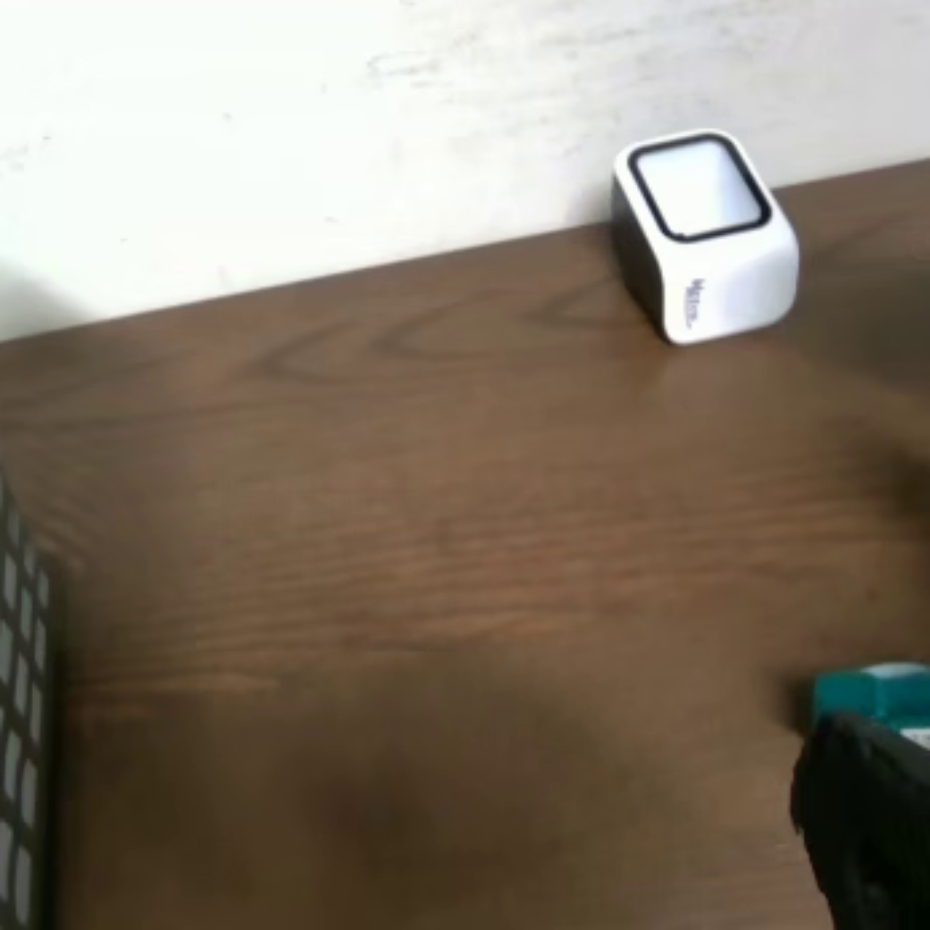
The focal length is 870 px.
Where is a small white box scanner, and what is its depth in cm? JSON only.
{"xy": [703, 237], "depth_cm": 53.2}
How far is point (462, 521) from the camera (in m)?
0.48
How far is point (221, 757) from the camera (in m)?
0.40
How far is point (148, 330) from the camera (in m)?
0.66
